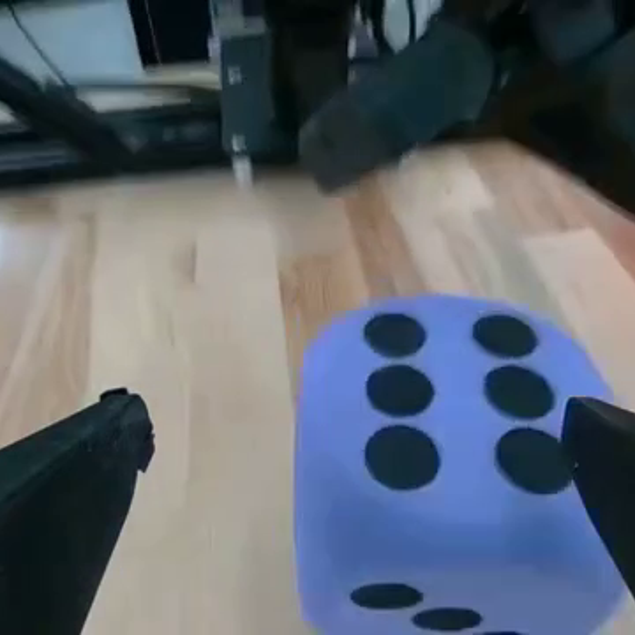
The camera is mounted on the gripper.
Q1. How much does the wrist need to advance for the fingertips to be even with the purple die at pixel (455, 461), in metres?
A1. 0.013 metres.

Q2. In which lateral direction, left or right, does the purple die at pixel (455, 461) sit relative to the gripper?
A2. Right.

